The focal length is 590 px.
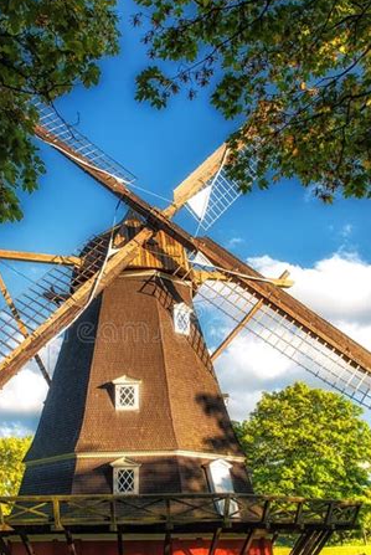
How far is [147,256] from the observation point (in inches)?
756

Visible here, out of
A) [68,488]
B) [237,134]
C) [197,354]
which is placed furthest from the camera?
[197,354]

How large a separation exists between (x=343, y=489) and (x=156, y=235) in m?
24.1

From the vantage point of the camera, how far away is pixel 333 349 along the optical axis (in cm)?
2040

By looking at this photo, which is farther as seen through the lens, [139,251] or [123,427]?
[139,251]

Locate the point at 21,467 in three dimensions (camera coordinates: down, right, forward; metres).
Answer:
(17.50, -15.10, 52.34)

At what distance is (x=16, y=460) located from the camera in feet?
173

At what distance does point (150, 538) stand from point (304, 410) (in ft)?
82.1

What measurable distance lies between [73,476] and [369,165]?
434 inches

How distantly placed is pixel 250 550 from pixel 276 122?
41.9ft

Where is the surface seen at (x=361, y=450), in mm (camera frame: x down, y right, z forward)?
(10924, 11104, 37169)

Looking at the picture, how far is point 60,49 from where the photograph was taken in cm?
565

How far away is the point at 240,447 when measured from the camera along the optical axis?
17571mm

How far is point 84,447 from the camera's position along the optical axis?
1547 cm

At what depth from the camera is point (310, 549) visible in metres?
16.0

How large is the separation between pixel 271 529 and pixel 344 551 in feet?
126

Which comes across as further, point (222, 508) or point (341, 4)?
point (222, 508)

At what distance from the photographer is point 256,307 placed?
20.7 m

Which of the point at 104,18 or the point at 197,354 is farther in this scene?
the point at 197,354

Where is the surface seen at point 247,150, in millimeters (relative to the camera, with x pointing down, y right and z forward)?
(-1818, 887, 8766)

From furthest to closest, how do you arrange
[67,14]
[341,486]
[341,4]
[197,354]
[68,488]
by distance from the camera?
[341,486] → [197,354] → [68,488] → [341,4] → [67,14]

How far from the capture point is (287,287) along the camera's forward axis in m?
20.8

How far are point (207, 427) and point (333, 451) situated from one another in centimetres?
2209
